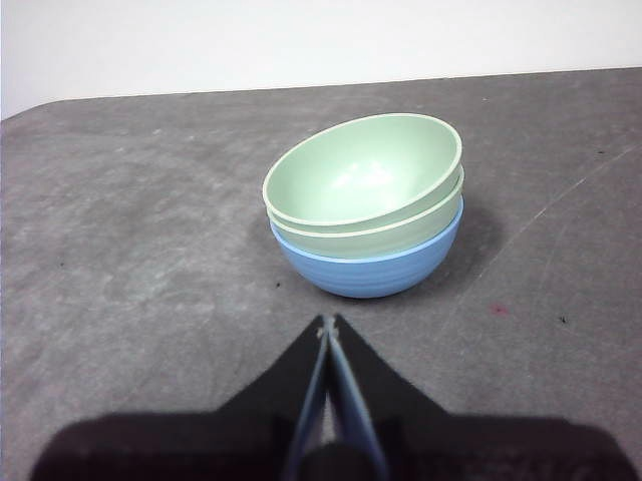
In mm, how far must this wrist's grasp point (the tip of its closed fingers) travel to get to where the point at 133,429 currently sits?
82

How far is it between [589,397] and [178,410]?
8.88 inches

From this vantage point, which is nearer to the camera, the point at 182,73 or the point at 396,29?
the point at 396,29

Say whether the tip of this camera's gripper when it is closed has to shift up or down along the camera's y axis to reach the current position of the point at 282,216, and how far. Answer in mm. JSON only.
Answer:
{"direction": "up", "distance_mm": 39}

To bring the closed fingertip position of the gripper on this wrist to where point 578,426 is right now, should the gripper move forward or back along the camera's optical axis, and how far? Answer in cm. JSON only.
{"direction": "back", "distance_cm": 7.6}

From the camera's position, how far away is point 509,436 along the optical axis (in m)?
0.055

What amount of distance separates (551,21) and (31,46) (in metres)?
0.933

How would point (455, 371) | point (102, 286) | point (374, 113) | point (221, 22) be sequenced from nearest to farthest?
point (455, 371) → point (102, 286) → point (374, 113) → point (221, 22)

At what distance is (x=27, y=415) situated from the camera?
0.276 metres

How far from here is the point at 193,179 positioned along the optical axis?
0.536 meters

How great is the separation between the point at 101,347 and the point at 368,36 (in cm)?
59.2

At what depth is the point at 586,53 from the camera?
62.8 centimetres

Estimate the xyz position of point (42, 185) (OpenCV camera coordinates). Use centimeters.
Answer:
(-36.9, -6.9, 58.5)

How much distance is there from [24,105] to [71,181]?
57.1 cm

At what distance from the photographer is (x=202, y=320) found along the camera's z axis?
12.92 inches

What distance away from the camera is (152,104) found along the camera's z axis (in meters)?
0.844

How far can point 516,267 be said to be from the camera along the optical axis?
327 millimetres

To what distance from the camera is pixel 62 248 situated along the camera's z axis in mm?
442

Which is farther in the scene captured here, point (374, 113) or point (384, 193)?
point (374, 113)

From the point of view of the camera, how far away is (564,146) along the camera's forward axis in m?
0.462

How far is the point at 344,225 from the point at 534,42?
54.6 cm

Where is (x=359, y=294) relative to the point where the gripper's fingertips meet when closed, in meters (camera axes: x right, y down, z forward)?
(0.020, 0.011, 0.165)

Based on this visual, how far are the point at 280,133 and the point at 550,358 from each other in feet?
1.522

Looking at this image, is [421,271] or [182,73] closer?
[421,271]

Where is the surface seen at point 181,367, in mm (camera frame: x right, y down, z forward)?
(-95, 83, 293)

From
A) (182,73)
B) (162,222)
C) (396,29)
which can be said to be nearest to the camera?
(162,222)

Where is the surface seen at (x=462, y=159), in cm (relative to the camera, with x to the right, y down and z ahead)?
(14.0, -8.3, 47.3)
